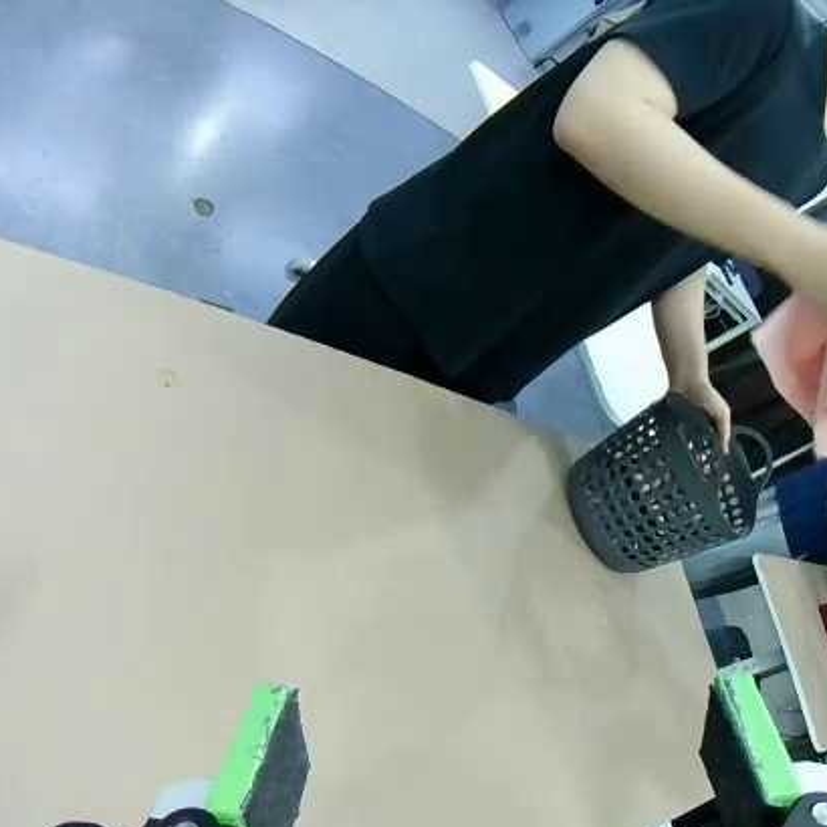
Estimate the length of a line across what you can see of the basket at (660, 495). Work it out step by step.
Actual span ≈ 20.3 cm
Edge pixels: (629, 422), (711, 545)
Apparent span = √((711 - 629)² + (545 - 422)²) = 148 px
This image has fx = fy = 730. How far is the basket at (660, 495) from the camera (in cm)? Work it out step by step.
Depth = focal length · actual span / apparent span = 730 · 20.3 / 148 = 100.1 cm
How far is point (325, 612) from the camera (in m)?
0.62
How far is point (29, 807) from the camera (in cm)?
35.3
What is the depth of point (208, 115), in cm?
215.8
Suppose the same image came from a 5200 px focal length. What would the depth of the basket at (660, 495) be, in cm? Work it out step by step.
Depth = focal length · actual span / apparent span = 5200 · 20.3 / 148 = 713.2 cm
